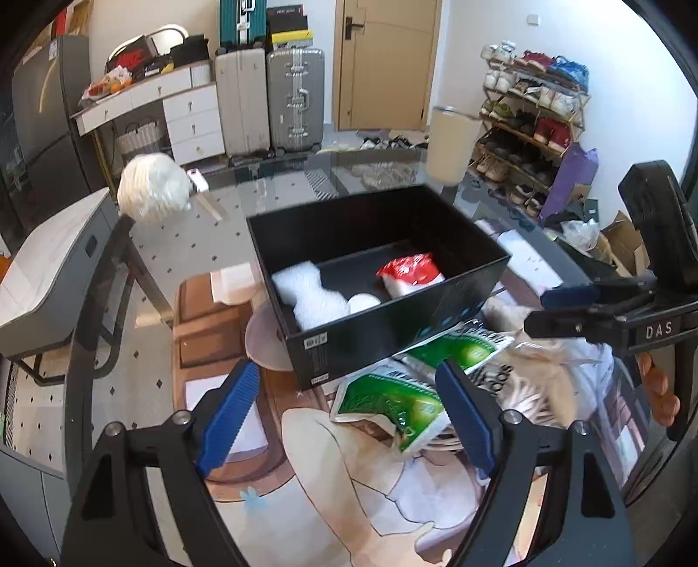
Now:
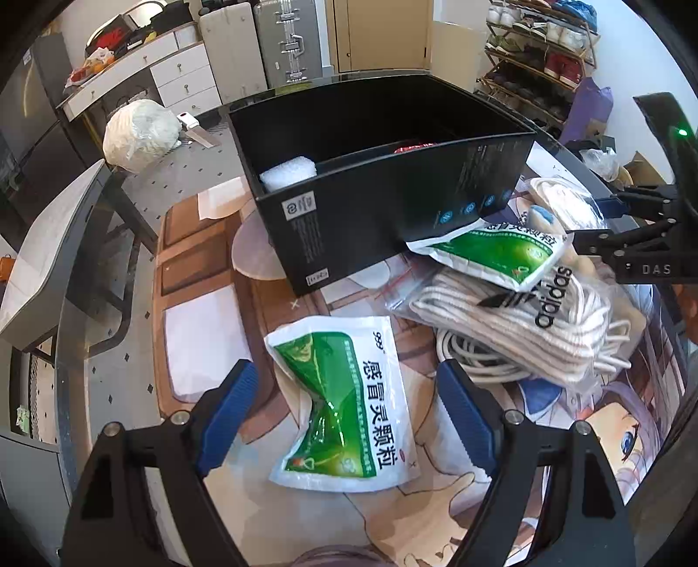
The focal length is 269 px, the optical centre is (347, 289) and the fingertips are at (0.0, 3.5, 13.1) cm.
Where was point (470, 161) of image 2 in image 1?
[447, 292]
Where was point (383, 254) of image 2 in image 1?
[373, 360]
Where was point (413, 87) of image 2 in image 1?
[409, 197]
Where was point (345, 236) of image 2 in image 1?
[345, 353]
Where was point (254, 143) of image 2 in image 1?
[267, 243]
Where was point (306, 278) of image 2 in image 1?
[312, 380]
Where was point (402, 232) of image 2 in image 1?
[388, 346]
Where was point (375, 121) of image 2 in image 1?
[372, 227]
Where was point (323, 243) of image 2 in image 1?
[327, 358]
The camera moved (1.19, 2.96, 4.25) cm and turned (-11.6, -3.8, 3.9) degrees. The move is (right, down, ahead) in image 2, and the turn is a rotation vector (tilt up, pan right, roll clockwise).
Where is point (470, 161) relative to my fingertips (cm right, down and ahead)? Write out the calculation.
Same point in image 1: (447, 292)
Lens distortion: too large to triangulate
Depth ≈ 11.6 cm
Right of the camera ≈ 6.3 cm
Down from the camera ≈ -6.6 cm
From the fingertips = (right, down, depth) - fingertips = (6.3, -6.6, 11.6) - (0.0, 3.5, 13.1) = (6.3, -10.1, -1.5) cm
Between the fingers? no
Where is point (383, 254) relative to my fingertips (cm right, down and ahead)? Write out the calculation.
Same point in image 1: (373, 360)
Lens distortion: small
With the camera's turn undone = (373, 360) rotated by (11.6, 3.8, -3.9) degrees = (393, 302)
Disparity in y = 302 - 254 = 48 px
Pixels from centre = 302 - 289 = 13 px
Depth = (focal length × move down - pixels from centre × move ahead) / disparity = (269 × 2.96 - 13 × 4.25) / 48 = (796.24 - 55.25) / 48 = 740.99 / 48 = 15.4 cm
Right of the camera = (x - centre x) × depth / focal length = (383 - 347) × 15.4 / 269 = 2.1 cm
Down from the camera = (y - centre y) × depth / focal length = (254 - 289) × 15.4 / 269 = -2.0 cm
From the fingertips = (right, down, depth) - fingertips = (2.1, -2.0, 15.4) - (0.0, 3.5, 13.1) = (2.1, -5.5, 2.3) cm
Between the fingers? no
